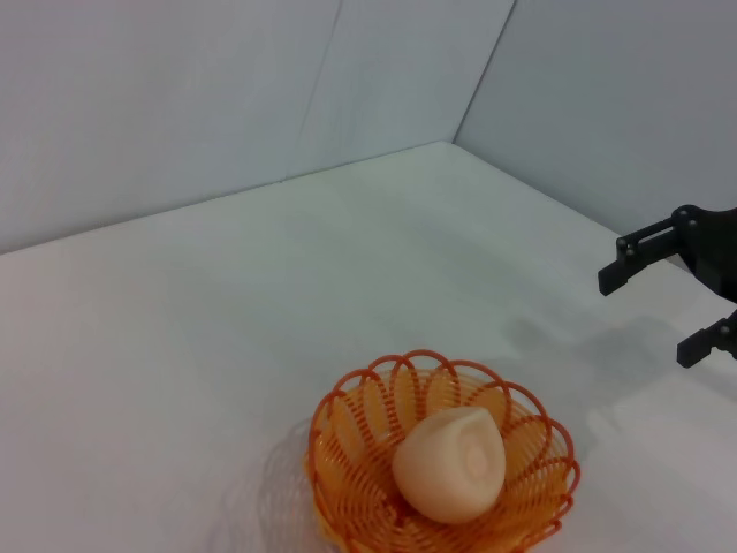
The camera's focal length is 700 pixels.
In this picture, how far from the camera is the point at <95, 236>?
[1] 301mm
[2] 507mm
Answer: [2] 507mm
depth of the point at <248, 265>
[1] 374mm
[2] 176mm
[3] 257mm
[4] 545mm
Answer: [4] 545mm
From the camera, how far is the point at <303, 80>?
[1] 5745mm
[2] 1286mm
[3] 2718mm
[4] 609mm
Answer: [4] 609mm
